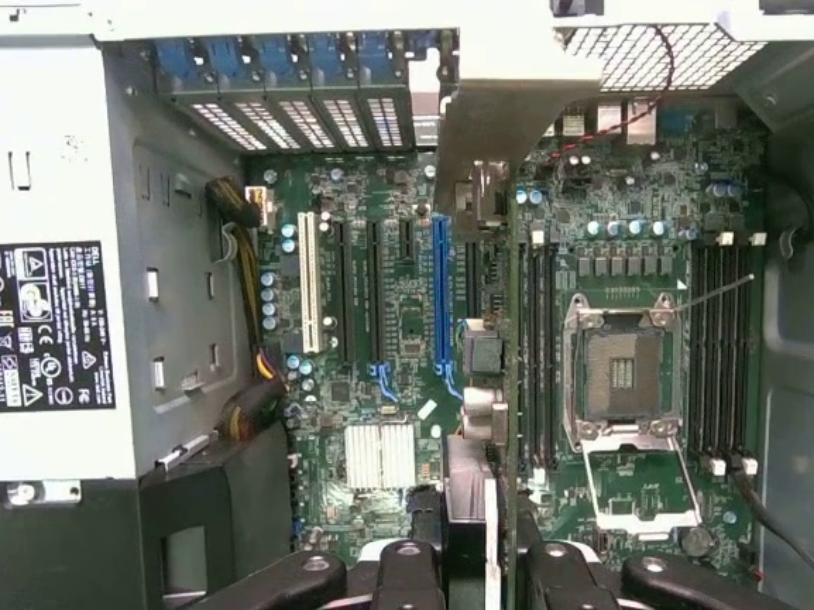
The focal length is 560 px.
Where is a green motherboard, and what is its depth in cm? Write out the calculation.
Pixel: (624, 225)
Endpoints: (265, 338), (756, 344)
Size in pixels = √((756 − 265)² + (344 − 338)²) = 491 px
Actual size ≈ 31.7 cm
Depth = focal length × actual size / size in pixels = 560 × 31.7 / 491 = 36.2 cm
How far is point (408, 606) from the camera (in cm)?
8.6
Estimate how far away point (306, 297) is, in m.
0.341
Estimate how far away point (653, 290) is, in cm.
35.5
